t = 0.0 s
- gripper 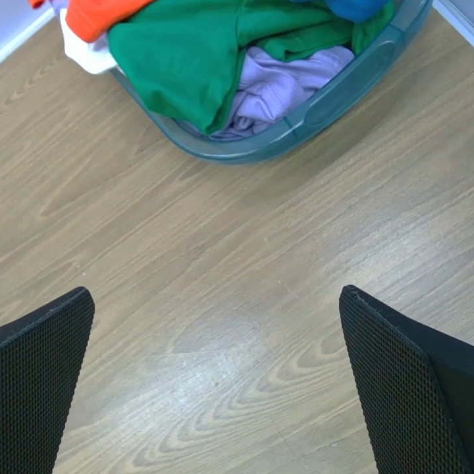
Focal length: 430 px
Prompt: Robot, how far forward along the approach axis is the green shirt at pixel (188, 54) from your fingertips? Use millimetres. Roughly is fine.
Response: The green shirt at pixel (188, 54) is 225 mm ahead.

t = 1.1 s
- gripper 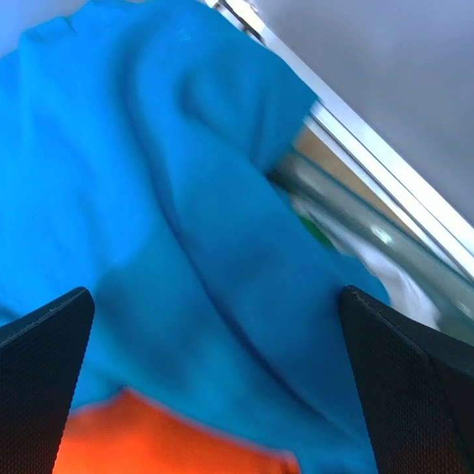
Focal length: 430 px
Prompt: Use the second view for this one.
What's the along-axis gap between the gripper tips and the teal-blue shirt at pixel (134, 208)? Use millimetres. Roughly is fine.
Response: Close to 31 mm.

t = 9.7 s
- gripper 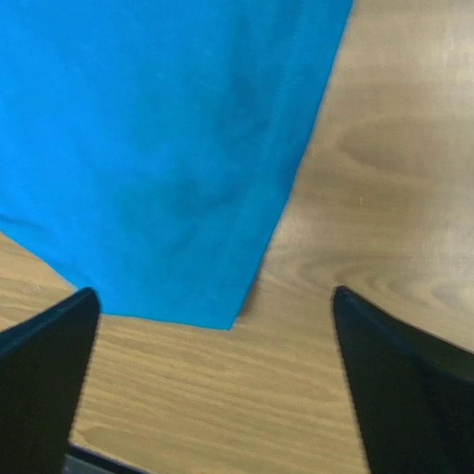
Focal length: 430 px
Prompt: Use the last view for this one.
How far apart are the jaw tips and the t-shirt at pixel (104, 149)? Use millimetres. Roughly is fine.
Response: 143 mm from the fingertips.

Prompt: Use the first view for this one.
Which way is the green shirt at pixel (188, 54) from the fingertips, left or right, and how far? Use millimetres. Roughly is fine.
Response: Should be 25 mm to the left.

